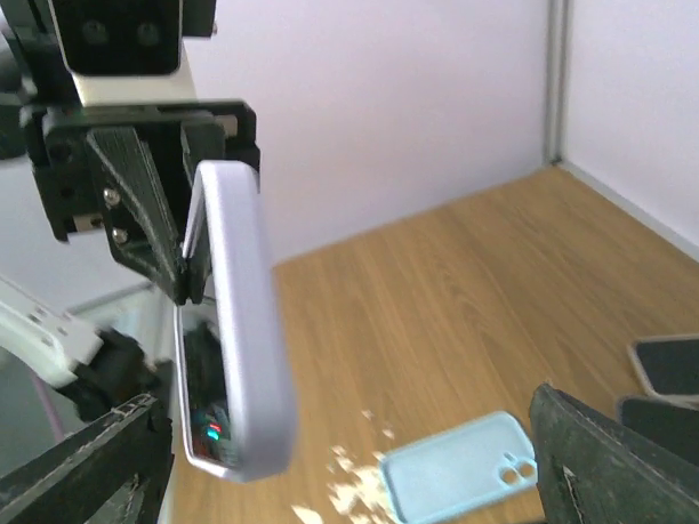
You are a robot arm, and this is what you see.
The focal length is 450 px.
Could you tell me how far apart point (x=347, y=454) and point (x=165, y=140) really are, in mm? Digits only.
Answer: 403
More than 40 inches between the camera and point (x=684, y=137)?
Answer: Nope
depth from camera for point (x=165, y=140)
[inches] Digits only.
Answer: 7.5
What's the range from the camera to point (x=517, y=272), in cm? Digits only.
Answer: 63.0
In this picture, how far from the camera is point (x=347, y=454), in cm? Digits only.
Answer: 48.6
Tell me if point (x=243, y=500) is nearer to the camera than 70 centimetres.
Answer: Yep
